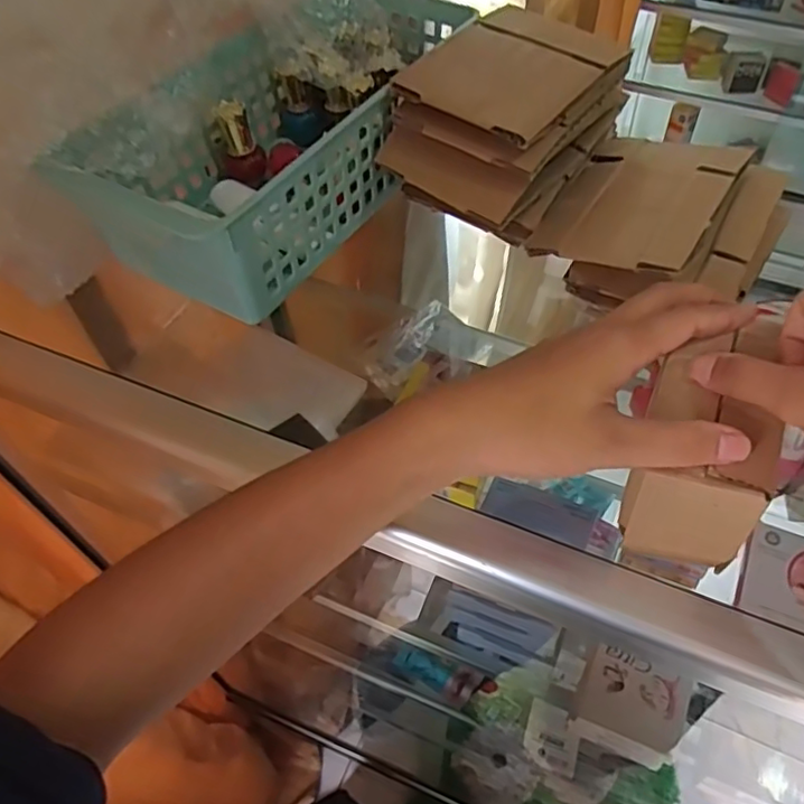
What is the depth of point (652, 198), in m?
0.42
